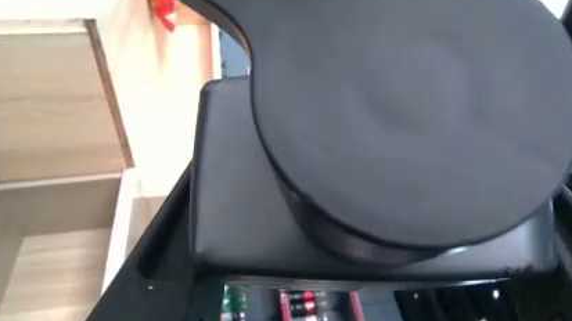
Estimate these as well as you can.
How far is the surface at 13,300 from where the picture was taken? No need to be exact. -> 86 centimetres.
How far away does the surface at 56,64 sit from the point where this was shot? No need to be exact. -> Somewhere near 78 centimetres.
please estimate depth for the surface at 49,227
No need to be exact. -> It's 97 centimetres away.
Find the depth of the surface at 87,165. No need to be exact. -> 91 centimetres, roughly.
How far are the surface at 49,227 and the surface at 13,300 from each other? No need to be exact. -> Roughly 16 centimetres in a straight line.
